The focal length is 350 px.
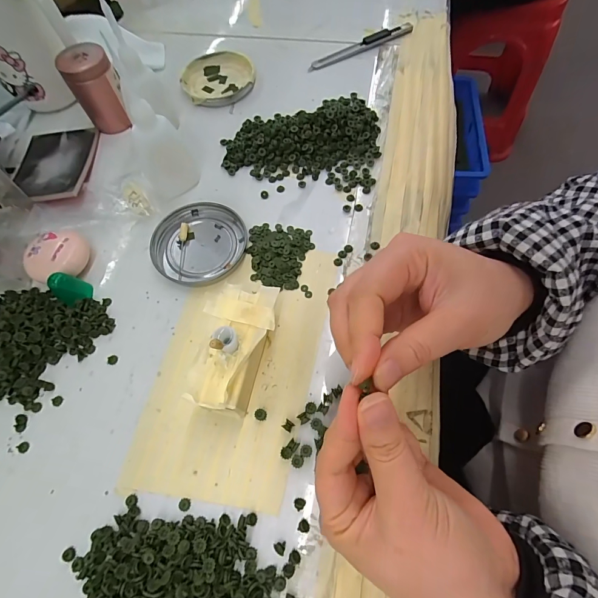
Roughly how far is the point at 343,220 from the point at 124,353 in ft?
0.681

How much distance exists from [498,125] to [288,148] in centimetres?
125.6

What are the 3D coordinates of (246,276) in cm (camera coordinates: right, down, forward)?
(-4.3, -1.9, 28.8)

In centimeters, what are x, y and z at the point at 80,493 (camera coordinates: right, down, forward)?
(-14.2, 12.6, 22.6)

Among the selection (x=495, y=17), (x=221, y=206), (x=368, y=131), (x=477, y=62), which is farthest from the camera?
(x=477, y=62)

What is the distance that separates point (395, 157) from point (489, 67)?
1534mm

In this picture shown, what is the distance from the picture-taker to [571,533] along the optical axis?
19.1cm

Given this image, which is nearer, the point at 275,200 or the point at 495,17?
the point at 275,200

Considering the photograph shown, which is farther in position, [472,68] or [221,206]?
[472,68]

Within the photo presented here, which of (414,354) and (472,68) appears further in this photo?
(472,68)

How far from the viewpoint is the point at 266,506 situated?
217mm

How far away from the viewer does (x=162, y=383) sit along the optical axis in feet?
0.831

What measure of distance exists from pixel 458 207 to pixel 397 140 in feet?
2.281

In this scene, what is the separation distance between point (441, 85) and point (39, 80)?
0.410 m

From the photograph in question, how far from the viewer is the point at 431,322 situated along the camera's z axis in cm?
17.4

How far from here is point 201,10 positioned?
489mm

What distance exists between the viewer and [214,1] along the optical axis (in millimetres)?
491

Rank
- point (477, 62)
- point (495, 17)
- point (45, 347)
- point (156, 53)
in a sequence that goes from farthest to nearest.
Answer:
point (477, 62) > point (495, 17) > point (156, 53) > point (45, 347)

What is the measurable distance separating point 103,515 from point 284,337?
16.1cm

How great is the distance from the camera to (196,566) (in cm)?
19.7

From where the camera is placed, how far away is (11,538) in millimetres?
216

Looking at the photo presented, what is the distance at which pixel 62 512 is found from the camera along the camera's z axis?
221mm

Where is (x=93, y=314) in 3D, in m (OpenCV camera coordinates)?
(-0.161, 0.012, 0.275)
